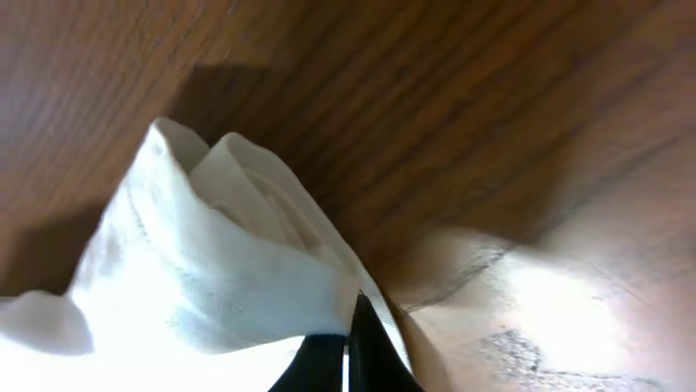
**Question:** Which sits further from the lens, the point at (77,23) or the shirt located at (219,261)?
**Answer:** The point at (77,23).

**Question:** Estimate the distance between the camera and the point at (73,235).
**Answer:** 13.3 cm.

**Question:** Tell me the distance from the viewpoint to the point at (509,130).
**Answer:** 7.2 cm.

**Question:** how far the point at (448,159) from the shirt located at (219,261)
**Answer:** 5.4 cm.

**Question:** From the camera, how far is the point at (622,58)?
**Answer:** 6.2 cm.

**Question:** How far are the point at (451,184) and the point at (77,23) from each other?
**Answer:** 10.7 cm.

